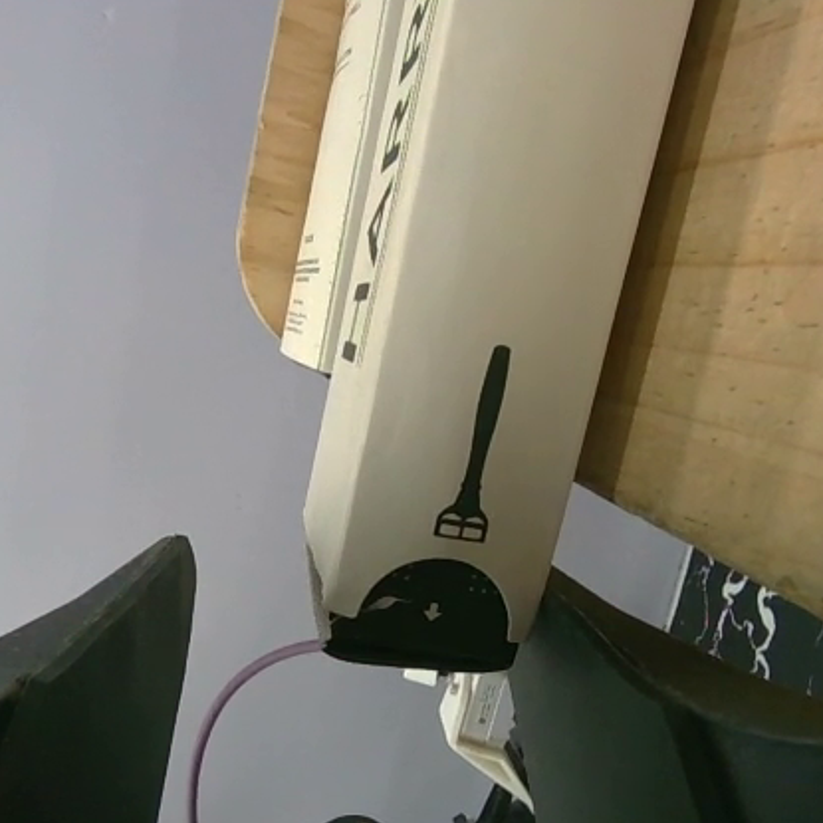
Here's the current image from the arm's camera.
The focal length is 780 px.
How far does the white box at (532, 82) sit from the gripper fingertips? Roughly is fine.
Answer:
Approximately 0.09 metres.
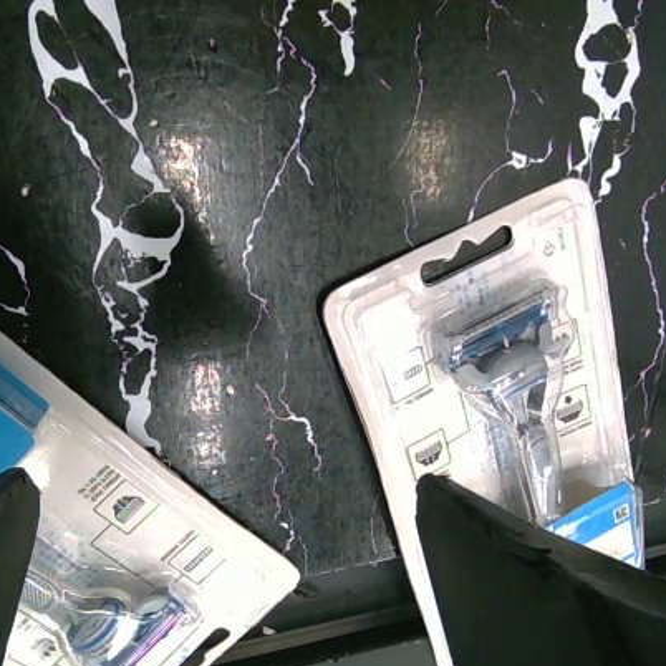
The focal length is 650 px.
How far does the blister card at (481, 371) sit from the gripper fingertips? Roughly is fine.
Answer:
Approximately 0.11 metres.
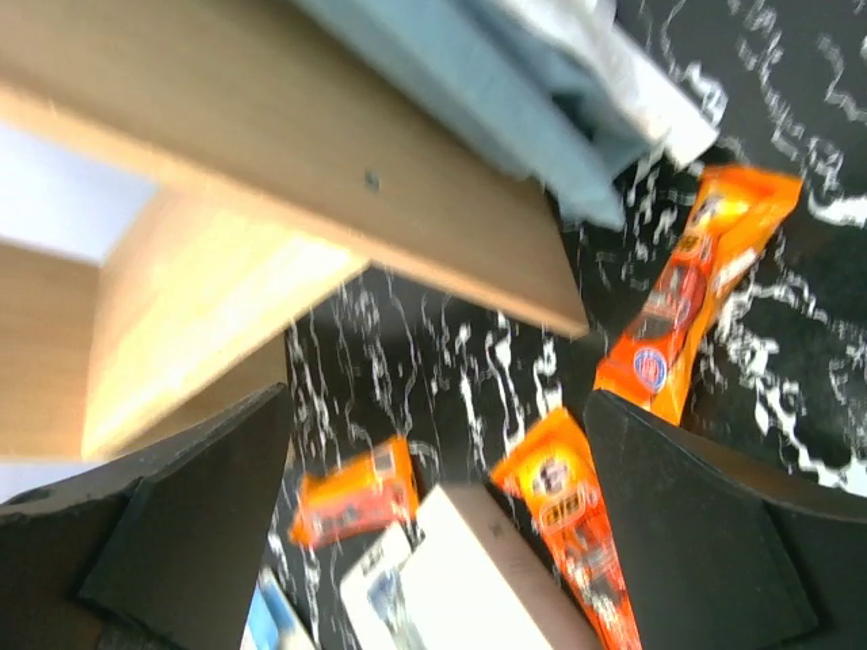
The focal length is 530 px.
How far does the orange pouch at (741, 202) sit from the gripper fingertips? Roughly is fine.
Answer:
Approximately 0.24 metres.
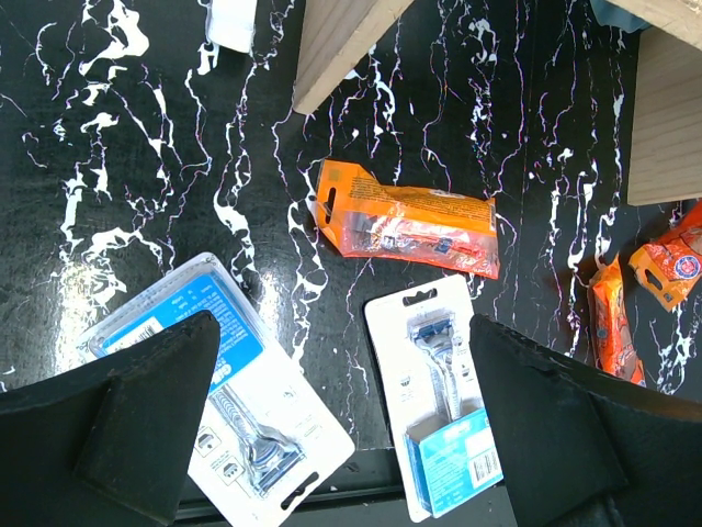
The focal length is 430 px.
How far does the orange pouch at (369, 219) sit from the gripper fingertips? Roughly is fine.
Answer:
Approximately 0.19 metres.
